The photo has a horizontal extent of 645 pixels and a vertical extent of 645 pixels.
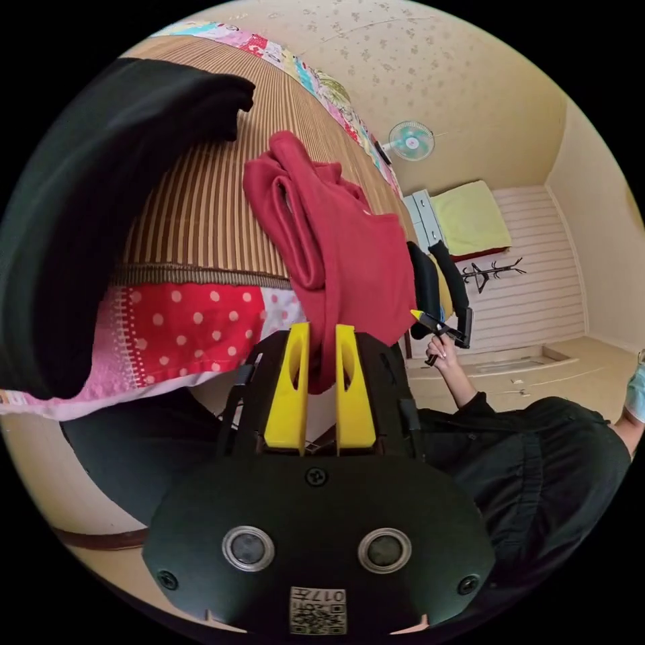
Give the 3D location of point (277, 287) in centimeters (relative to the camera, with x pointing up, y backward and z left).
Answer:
(4.1, -17.7, 4.5)

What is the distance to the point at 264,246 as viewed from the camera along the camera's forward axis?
0.169 metres

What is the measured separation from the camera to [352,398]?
0.077 meters

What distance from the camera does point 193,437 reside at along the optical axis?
0.144m

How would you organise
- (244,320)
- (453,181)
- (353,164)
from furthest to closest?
(453,181), (353,164), (244,320)

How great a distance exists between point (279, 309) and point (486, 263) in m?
2.707

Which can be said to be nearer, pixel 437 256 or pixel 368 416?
pixel 368 416

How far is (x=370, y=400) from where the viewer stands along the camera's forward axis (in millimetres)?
77

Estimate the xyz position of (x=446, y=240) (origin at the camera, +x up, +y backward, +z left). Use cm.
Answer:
(105.0, -182.7, -143.9)

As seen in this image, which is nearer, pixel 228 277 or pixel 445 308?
pixel 228 277

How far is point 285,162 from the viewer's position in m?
0.148

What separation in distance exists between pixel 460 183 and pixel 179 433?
2.954m

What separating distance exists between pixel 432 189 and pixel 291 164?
8.574ft

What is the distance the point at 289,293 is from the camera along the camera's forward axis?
0.189 meters

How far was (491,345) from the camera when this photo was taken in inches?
73.60

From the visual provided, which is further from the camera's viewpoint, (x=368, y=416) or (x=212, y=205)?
(x=212, y=205)

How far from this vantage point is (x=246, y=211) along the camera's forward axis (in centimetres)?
15.5

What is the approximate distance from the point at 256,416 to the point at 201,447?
0.141 meters

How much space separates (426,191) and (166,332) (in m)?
2.649

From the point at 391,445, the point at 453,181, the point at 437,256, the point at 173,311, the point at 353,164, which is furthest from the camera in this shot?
the point at 453,181

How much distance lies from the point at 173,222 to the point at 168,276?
46 millimetres

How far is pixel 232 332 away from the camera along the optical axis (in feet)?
0.469

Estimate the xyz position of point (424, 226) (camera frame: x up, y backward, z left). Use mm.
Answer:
(1201, -1831, -1155)
